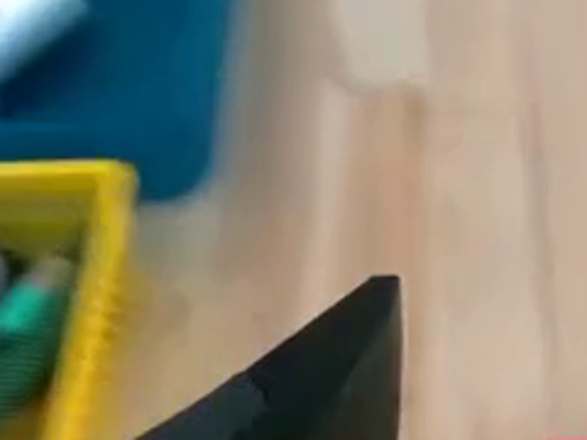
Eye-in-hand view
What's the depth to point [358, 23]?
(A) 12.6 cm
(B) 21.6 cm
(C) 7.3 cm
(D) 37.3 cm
D
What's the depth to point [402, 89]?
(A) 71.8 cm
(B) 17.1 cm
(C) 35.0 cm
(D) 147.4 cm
C
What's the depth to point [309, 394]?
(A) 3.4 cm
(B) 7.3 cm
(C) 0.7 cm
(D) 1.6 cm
B
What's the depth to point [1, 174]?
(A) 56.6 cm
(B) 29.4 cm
B
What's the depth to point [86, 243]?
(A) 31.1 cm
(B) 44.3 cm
A
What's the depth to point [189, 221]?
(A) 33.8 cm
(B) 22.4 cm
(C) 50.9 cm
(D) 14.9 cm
A
